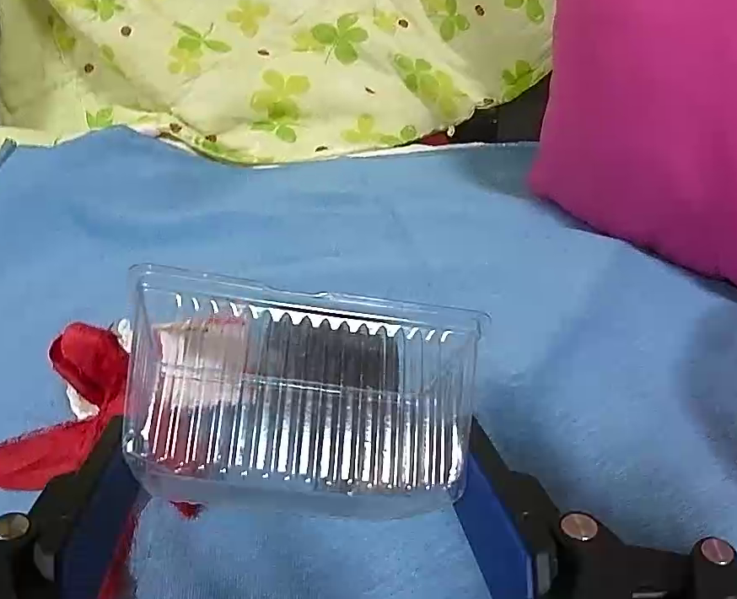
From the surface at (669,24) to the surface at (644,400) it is 0.310 m.
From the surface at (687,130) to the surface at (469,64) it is 0.540 m.
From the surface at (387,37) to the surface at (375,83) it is 0.094 m.
